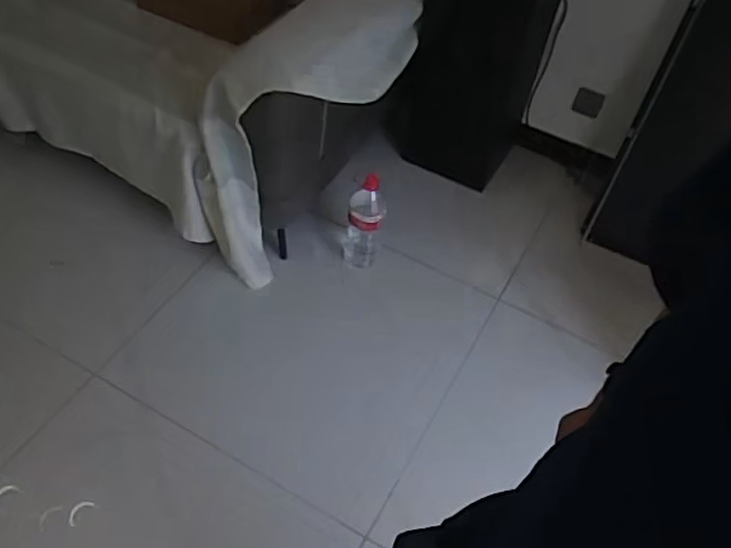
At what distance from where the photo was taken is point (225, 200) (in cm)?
164.5

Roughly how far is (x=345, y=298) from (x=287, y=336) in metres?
0.205

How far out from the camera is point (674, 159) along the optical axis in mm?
1849

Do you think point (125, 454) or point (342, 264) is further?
point (342, 264)

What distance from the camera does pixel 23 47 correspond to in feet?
5.356

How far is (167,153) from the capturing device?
1.679 meters

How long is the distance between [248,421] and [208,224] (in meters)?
0.552

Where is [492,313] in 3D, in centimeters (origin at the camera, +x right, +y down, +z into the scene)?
(37.1, 11.7, 185.8)

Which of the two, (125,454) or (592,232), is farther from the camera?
(592,232)

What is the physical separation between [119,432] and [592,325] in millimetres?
1421

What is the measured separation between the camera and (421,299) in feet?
6.416

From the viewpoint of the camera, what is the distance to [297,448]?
1805 millimetres

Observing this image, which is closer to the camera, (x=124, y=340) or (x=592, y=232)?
(x=124, y=340)

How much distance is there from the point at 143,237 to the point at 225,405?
508mm

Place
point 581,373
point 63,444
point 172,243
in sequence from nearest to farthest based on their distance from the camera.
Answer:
point 63,444 → point 172,243 → point 581,373

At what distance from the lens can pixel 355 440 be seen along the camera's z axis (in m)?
1.851

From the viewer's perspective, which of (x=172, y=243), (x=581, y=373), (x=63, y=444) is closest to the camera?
(x=63, y=444)

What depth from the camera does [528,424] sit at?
191.7 cm

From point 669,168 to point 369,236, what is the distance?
901mm

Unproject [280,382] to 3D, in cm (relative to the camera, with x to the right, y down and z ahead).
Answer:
(-24.1, 31.1, 181.8)

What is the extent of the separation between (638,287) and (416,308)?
2.306 feet

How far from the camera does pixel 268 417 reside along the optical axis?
178.2 cm

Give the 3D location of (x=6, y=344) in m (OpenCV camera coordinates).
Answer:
(-0.882, 0.174, 1.572)
